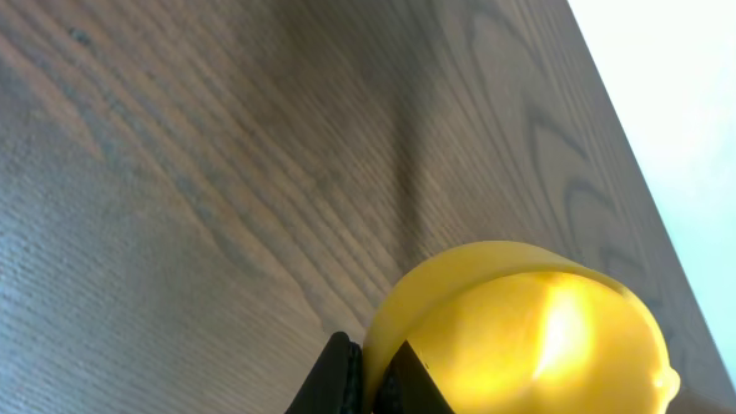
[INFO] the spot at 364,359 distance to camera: 8.1 centimeters
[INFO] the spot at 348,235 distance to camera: 27.0 centimeters
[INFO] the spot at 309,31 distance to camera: 24.0 centimeters
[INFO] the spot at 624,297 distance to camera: 9.4 centimeters
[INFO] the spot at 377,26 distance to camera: 26.2 centimeters
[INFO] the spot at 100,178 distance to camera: 19.5 centimeters
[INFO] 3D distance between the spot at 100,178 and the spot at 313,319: 14.6 centimeters
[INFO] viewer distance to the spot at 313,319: 26.4 centimeters
